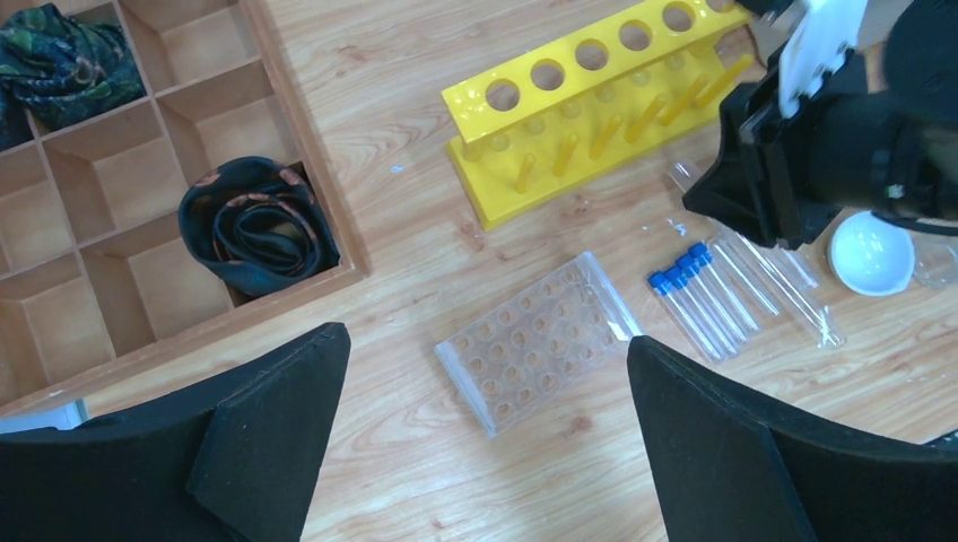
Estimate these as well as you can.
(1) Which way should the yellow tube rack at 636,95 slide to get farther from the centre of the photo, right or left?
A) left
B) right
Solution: B)
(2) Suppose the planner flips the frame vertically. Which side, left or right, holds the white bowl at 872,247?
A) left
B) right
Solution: B)
